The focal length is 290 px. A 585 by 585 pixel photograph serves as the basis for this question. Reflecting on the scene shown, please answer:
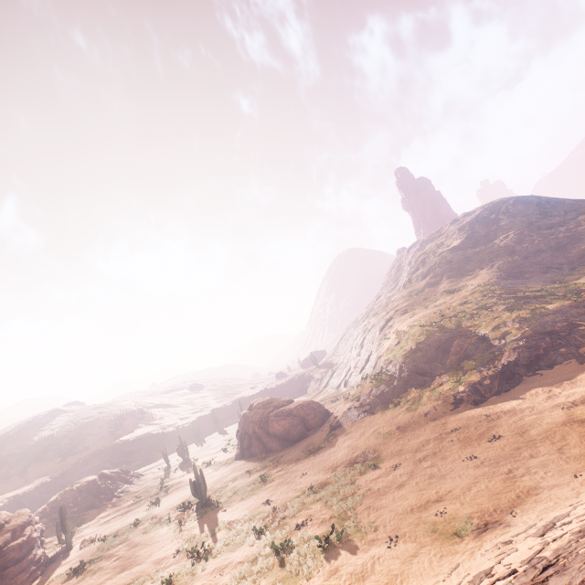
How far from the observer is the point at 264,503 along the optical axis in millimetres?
18172

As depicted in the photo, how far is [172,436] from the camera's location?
2463 inches

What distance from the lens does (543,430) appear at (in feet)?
46.8

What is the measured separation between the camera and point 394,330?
38.2 meters

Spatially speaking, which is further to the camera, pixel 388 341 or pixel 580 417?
pixel 388 341

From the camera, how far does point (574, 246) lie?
39.1m

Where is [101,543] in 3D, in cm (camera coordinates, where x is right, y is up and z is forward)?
(-1448, -1906, 2222)

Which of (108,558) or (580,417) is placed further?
(108,558)

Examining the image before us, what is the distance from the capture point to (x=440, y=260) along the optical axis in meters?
53.8

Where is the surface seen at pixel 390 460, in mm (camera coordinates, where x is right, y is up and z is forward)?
(5816, -9928, 17312)

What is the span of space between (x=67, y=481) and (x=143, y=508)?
126 ft

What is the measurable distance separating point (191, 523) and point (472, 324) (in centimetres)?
2863

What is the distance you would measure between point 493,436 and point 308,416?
17418 mm

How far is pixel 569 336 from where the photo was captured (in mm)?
22016

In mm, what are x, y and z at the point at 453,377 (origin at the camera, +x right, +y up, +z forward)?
(13022, -6825, 23609)

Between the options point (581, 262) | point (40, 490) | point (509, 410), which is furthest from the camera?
point (40, 490)

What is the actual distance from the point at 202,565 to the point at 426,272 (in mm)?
53156

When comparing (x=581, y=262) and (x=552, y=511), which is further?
(x=581, y=262)

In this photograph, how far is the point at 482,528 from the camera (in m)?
9.67

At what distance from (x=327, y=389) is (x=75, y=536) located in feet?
129

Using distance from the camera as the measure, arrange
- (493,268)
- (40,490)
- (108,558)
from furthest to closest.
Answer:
(40,490) > (493,268) > (108,558)

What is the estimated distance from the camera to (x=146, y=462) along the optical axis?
56344mm

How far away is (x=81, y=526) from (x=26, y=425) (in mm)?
64601
